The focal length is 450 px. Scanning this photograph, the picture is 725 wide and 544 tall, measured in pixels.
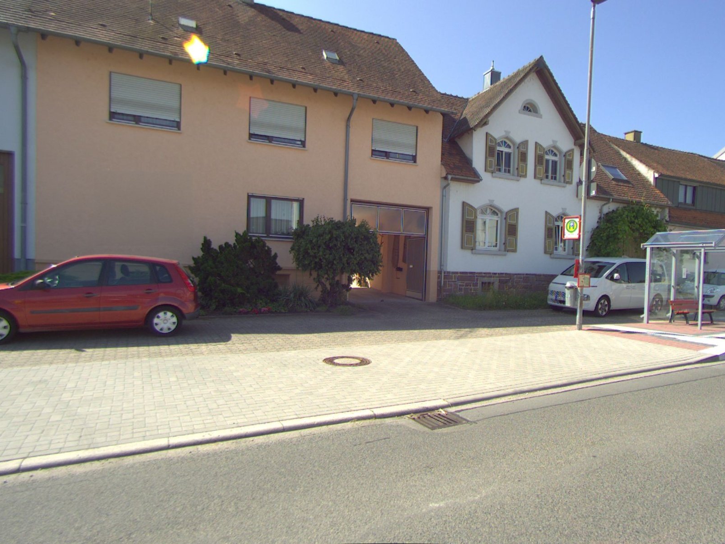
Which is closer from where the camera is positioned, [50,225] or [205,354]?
[205,354]

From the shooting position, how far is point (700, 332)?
34.3ft

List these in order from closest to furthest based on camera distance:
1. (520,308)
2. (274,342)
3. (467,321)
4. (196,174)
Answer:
(274,342)
(467,321)
(196,174)
(520,308)

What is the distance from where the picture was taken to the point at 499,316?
1277cm

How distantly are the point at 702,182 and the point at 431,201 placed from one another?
54.9 ft

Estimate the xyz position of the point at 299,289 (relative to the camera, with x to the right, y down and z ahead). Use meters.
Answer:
(-1.78, 0.48, 12.85)

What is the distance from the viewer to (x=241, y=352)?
7756mm

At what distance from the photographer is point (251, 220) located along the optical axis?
1456cm

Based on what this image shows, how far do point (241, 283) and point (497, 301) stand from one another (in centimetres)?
850

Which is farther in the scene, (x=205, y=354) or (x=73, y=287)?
(x=73, y=287)

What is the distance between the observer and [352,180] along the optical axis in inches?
597

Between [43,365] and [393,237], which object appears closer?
[43,365]

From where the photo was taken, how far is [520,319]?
1251 cm

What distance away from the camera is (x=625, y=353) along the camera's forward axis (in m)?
8.14

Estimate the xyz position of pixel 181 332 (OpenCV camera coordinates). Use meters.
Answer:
(-3.57, 1.15, 9.15)

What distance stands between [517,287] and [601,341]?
8584 millimetres

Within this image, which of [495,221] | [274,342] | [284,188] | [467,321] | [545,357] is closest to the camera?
[545,357]

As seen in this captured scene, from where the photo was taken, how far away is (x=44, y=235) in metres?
12.2

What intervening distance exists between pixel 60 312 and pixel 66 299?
0.71 feet

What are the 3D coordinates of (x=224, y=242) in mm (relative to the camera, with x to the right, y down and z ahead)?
(-4081, -844, 13642)

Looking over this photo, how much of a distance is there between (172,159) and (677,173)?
23.4 m

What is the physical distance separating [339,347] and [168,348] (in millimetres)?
2852

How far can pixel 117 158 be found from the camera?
12.7 m
